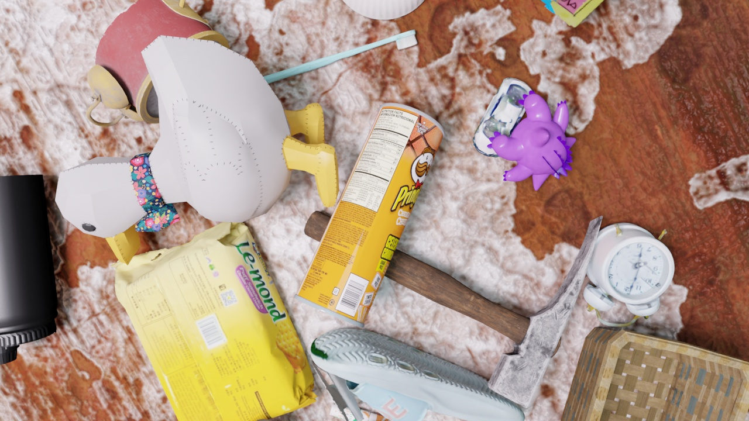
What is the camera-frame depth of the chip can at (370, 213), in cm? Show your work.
Opposite edges: (416, 109), (327, 313)
Actual span across the line of sight ≈ 22.6 cm
Span in pixels = √((416 − 327)² + (313 − 109)²) = 223 px
Focal length ≈ 540 px
Distance = focal length × actual span / span in pixels = 540 × 22.6 / 223 = 54.7 cm
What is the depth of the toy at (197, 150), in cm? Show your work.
Opposite edges: (58, 177), (338, 177)
Actual span across the line of sight ≈ 27.1 cm
Span in pixels = 338 − 58 = 280 px
Distance = focal length × actual span / span in pixels = 540 × 27.1 / 280 = 52.3 cm
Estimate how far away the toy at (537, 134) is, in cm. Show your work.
Opposite edges: (534, 92), (534, 189)
Actual span across the line of sight ≈ 10.4 cm
Span in pixels = 189 − 92 = 97 px
Distance = focal length × actual span / span in pixels = 540 × 10.4 / 97 = 57.9 cm
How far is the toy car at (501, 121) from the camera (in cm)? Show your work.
Opposite edges: (522, 81), (481, 153)
Actual span across the line of sight ≈ 9.1 cm
Span in pixels = √((522 − 481)² + (153 − 81)²) = 83 px
Distance = focal length × actual span / span in pixels = 540 × 9.1 / 83 = 59.2 cm
